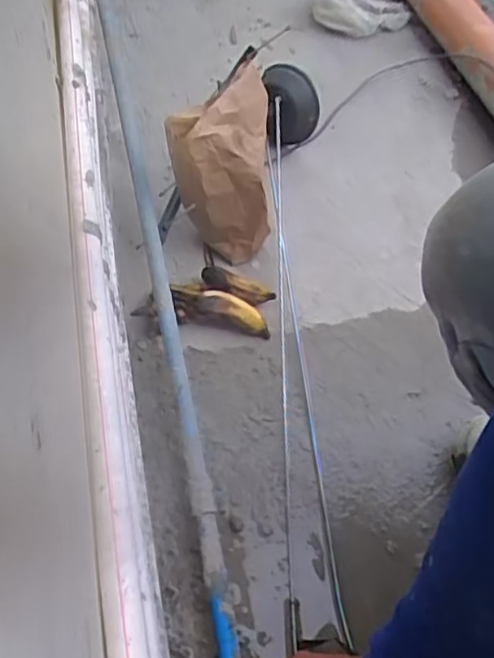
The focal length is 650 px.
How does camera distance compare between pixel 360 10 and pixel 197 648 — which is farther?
pixel 360 10

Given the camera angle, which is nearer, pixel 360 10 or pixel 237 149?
pixel 237 149

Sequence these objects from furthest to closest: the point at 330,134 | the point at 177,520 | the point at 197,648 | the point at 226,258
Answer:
1. the point at 330,134
2. the point at 226,258
3. the point at 177,520
4. the point at 197,648

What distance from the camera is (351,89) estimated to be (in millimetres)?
1164

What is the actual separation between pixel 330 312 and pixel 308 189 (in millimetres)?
224

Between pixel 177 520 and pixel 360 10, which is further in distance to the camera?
pixel 360 10

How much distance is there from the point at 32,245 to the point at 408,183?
27.91 inches

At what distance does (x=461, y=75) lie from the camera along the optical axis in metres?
1.22

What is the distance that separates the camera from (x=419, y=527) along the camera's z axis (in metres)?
0.71

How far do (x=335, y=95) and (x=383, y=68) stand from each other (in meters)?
0.15

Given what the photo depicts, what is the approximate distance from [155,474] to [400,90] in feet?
2.75

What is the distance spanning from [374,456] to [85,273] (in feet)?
1.32

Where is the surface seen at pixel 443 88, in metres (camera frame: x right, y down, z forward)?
(0.354, -0.432, 1.210)

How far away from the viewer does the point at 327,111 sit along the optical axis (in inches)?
43.80

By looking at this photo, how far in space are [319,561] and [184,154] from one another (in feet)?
1.55

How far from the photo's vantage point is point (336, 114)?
1.12 meters

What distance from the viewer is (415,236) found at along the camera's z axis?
97.8 centimetres

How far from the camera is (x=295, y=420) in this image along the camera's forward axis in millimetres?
776

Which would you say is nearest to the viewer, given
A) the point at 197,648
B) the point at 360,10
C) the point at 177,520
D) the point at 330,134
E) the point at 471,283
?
the point at 471,283

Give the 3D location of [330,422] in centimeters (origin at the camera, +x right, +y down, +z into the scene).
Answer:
(10.0, 11.2, 78.1)

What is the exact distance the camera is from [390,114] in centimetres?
115.9

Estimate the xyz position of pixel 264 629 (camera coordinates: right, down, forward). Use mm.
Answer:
(18, 300, 638)

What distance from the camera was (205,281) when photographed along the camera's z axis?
0.86 meters
